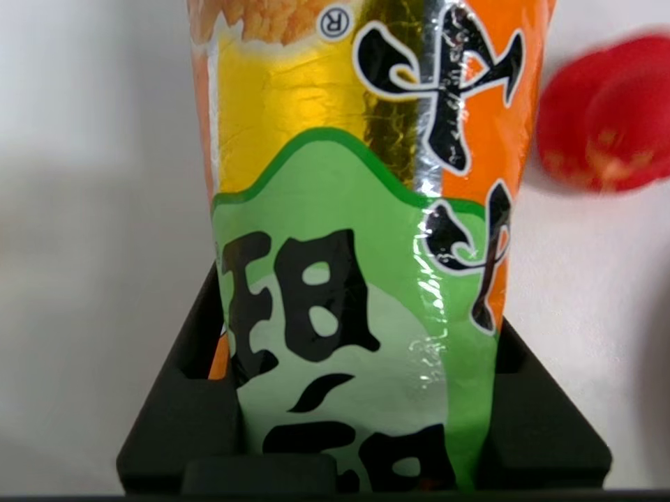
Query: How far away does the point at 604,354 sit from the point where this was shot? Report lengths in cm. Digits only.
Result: 15.9
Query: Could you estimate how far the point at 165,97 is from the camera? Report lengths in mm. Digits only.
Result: 169
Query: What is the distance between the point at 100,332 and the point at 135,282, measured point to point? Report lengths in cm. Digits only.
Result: 2.2
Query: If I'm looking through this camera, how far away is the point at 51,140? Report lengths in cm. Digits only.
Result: 16.8
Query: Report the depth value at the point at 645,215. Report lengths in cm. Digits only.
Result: 16.3
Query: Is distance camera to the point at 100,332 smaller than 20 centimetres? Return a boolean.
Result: true
